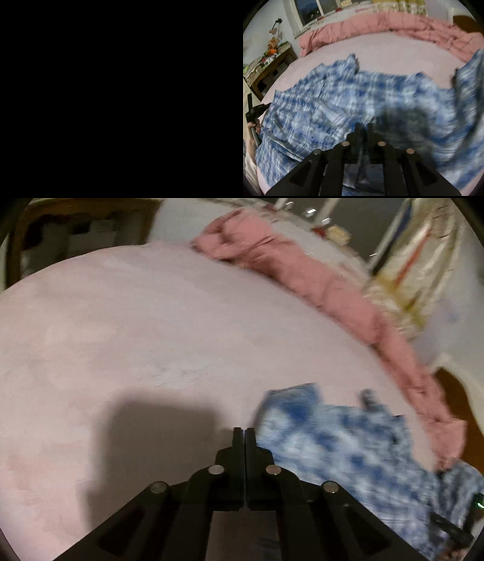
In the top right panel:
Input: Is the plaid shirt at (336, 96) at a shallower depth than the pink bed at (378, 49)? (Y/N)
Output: Y.
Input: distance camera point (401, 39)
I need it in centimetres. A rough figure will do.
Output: Around 41cm.
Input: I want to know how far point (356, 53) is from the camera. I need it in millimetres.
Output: Around 360mm.
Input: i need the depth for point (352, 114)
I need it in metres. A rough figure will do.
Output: Around 0.17m.
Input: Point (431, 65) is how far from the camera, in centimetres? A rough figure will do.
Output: Around 21cm.
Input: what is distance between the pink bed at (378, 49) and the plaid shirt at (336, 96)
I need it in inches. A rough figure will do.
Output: Around 11in.
